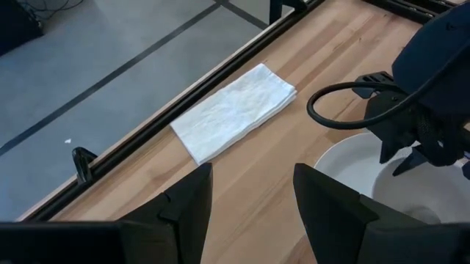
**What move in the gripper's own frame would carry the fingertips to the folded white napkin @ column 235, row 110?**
0.6 inches to the left, then 2.4 inches down, then 14.3 inches forward

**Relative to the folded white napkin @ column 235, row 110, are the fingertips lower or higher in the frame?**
lower

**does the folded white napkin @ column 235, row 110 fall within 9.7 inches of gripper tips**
no

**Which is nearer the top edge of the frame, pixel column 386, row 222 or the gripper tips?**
the gripper tips

